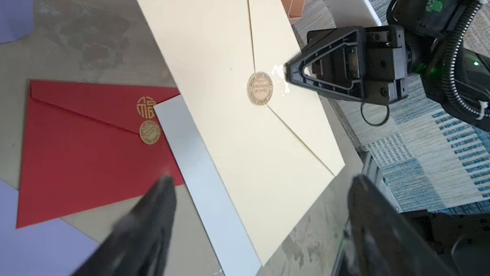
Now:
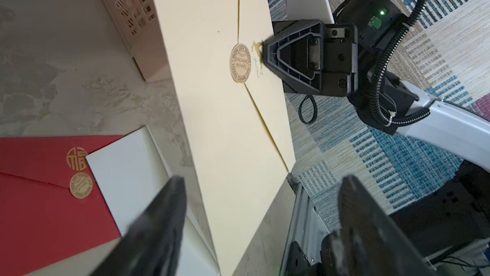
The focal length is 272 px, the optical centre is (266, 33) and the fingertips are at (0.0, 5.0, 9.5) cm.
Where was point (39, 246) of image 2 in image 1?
[112, 183]
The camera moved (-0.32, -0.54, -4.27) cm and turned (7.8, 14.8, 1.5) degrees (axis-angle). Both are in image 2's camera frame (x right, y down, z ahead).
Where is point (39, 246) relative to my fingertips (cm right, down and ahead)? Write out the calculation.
In image 1: (112, 183)
Lens distortion: small
With the camera's turn undone = (112, 183) rotated by (-7.8, -14.8, -1.5) degrees = (-19, 286)
Parallax in x = -19 - 39 = -58 px
Pixels from centre = -19 - 266 = -285 px
Depth = (focal length * move right - pixels from centre * move ahead) / parallax = (272 * (-0.32) - (-285) * (-4.27)) / (-58) = (-87.04 - 1216.95) / (-58) = -1303.99 / (-58) = 22.5 cm
Right of the camera ≈ -18.8 cm
Down from the camera ≈ 16.6 cm
From the fingertips = (right, down, depth) - fingertips = (-18.8, 16.6, 22.5) - (0.0, 5.0, 9.5) = (-18.8, 11.6, 13.0) cm
Between the fingers? no
